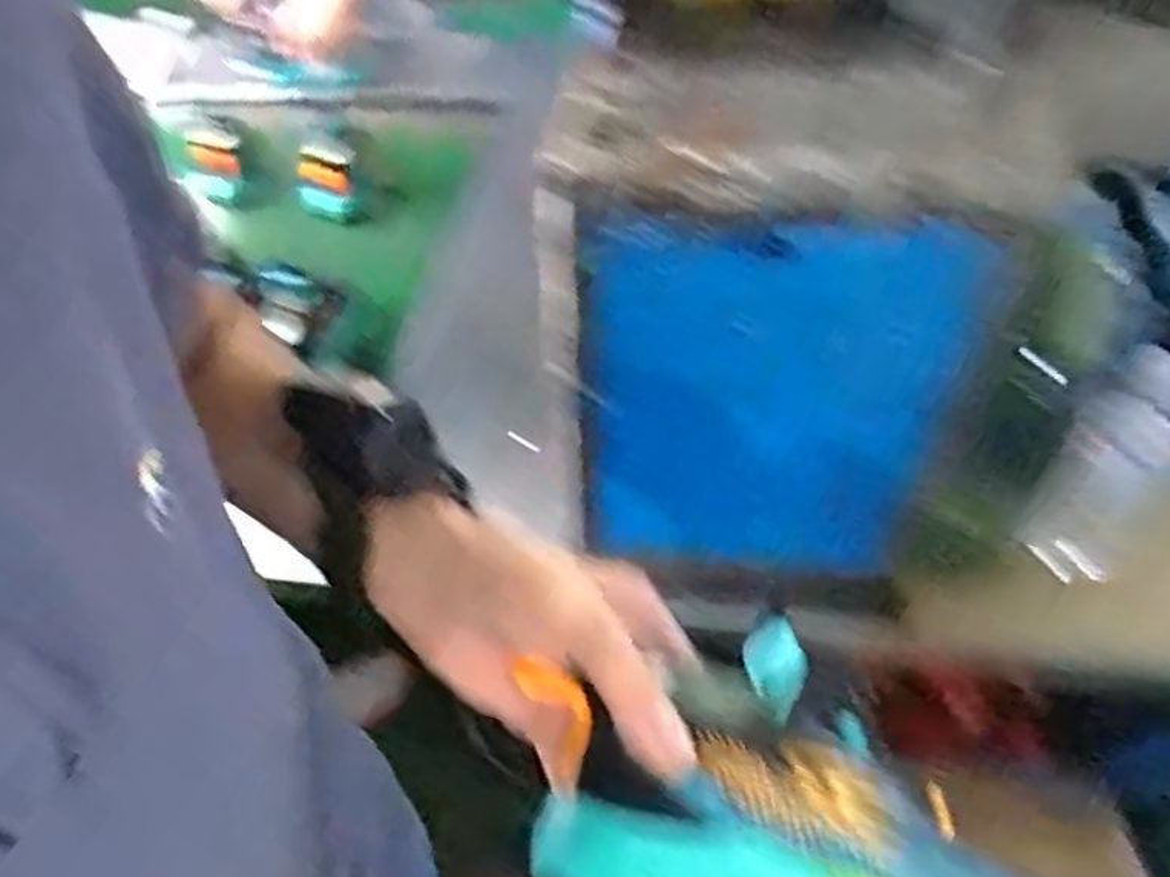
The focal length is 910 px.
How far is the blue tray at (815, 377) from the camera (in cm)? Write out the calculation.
Edge pixels: (582, 312), (990, 312)
Actual size: about 31.8 cm
Size in pixels = 990 - 582 = 408 px
Distance = focal length * actual size / size in pixels = 910 * 31.8 / 408 = 70.9 cm
